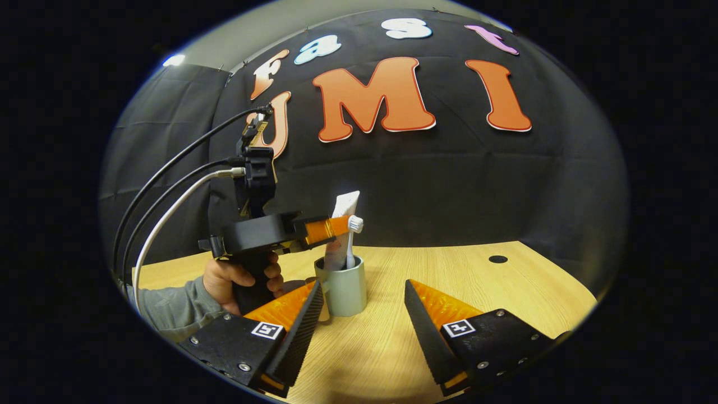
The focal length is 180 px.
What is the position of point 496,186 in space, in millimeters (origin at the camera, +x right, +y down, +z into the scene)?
(383, -67, 397)

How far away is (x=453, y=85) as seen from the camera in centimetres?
34.3

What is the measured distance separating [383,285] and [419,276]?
8.1cm

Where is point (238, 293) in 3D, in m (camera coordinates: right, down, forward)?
(-0.139, 0.112, 0.145)

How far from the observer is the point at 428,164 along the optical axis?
449 millimetres

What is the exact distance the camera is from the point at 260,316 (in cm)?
7.8

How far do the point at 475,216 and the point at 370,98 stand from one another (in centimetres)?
49.0

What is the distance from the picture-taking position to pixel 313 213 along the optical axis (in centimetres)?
61.0

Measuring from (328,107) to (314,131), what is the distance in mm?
98

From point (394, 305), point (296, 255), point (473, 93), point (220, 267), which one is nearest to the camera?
point (220, 267)

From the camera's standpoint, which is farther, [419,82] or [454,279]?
[419,82]

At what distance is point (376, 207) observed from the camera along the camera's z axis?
1.750 feet

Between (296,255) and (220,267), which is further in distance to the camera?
(296,255)

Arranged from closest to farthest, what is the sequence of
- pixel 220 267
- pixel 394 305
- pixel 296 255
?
pixel 220 267 < pixel 394 305 < pixel 296 255

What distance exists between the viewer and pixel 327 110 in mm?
473

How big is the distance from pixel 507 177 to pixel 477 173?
10.4 cm

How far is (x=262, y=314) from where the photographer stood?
8.1cm

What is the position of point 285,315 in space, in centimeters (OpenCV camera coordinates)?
(-4.7, 7.7, 8.5)

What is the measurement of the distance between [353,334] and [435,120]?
547mm

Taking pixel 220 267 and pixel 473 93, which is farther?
pixel 473 93

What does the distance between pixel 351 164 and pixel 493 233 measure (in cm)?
49.7

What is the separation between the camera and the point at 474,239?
46.6 centimetres

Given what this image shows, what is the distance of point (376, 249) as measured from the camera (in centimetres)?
54.4
